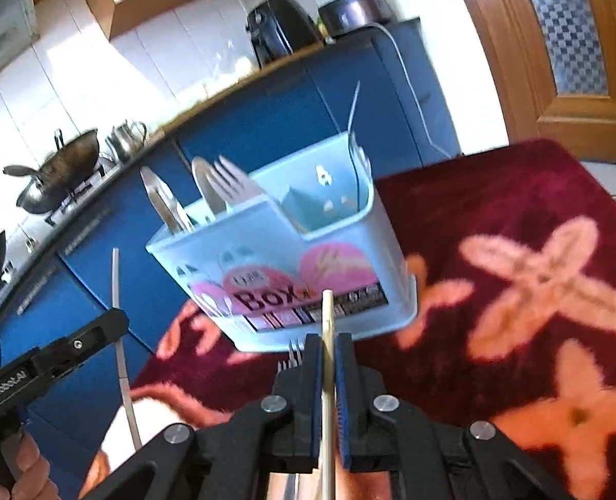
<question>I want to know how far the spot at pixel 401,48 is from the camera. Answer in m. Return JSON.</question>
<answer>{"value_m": 1.104}</answer>
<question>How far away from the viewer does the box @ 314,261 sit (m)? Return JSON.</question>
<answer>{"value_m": 0.210}</answer>
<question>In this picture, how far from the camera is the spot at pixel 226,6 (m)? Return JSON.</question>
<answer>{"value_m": 1.108}</answer>
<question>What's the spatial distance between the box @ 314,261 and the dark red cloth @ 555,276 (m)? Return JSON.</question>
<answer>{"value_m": 0.188}</answer>
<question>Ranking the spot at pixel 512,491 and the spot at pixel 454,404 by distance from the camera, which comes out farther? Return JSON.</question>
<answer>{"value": "spot at pixel 454,404"}</answer>
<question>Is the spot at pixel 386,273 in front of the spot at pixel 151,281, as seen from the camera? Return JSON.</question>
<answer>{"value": true}</answer>
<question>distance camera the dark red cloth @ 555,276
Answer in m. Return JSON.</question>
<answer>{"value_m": 0.187}</answer>
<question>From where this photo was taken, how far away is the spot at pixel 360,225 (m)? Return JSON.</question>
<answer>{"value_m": 0.192}</answer>
